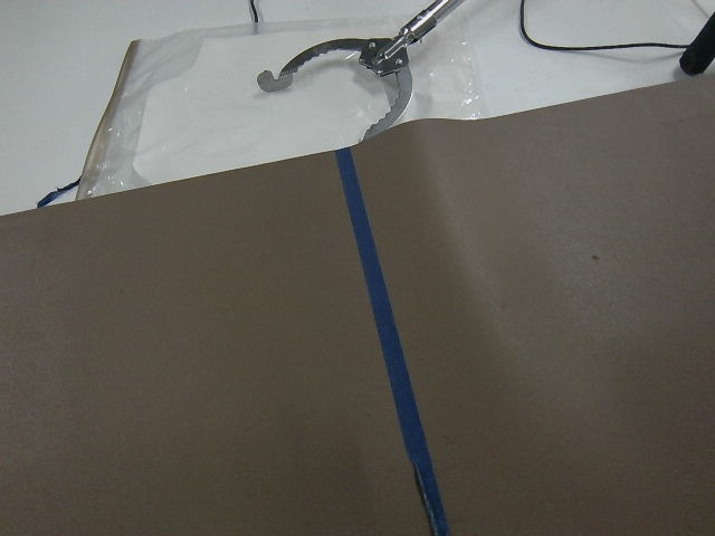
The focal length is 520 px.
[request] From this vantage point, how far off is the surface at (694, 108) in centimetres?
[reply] 33.6 centimetres
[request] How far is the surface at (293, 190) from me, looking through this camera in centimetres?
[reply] 32.8 centimetres
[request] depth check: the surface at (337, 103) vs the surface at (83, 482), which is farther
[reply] the surface at (337, 103)
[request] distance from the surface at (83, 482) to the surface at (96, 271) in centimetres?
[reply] 12.1 centimetres
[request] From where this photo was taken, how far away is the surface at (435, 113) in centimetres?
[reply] 49.4 centimetres
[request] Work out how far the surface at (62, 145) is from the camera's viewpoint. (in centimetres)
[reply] 51.2 centimetres
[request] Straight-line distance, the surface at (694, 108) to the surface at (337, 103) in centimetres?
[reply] 29.7 centimetres
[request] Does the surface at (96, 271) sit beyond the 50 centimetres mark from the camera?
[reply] no
